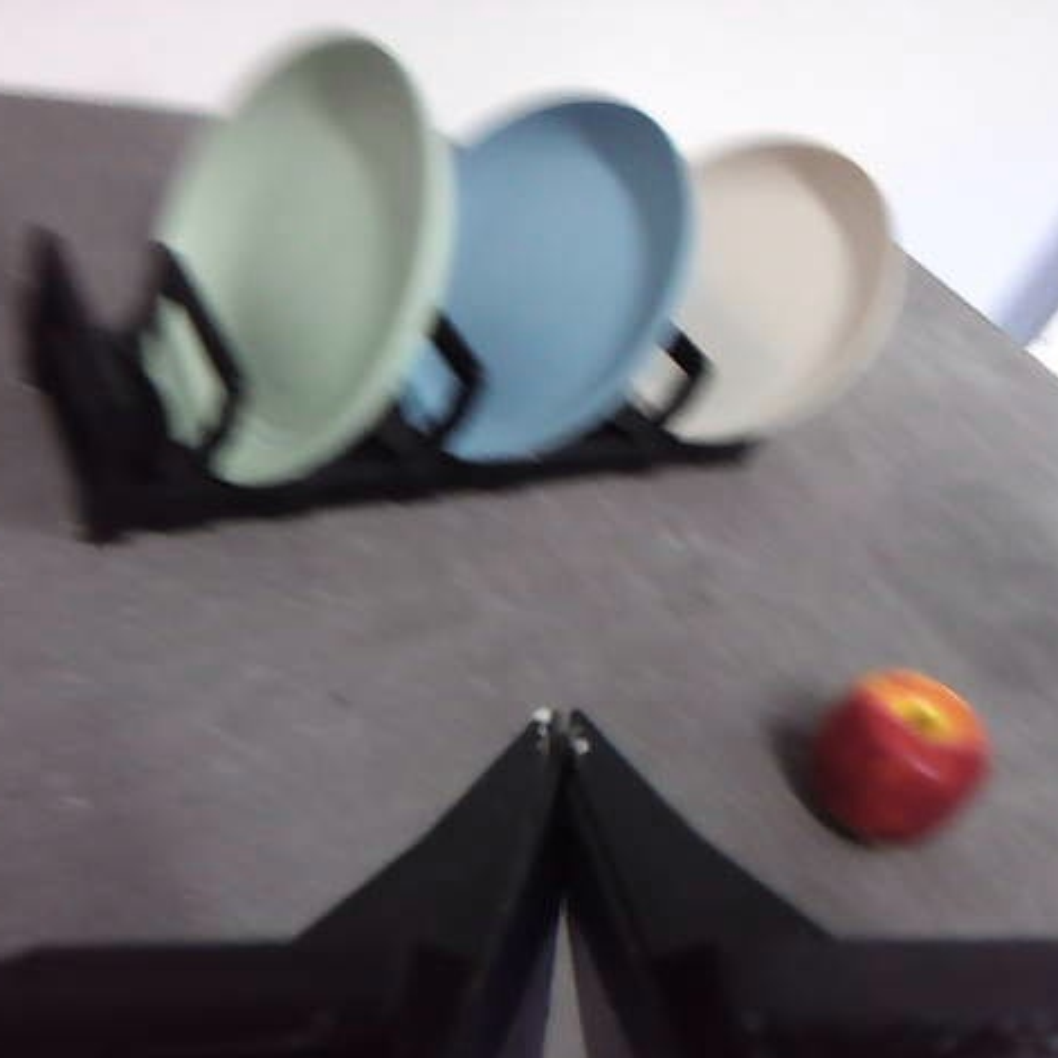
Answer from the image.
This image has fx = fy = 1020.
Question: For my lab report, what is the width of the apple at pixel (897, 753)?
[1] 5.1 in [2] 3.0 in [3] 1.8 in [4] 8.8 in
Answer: 2

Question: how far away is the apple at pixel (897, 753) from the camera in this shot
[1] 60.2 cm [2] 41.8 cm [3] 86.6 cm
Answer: 2

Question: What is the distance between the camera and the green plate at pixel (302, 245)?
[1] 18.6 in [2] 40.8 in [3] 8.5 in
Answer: 1

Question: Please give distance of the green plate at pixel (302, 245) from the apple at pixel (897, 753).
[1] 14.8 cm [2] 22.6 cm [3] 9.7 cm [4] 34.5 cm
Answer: 4

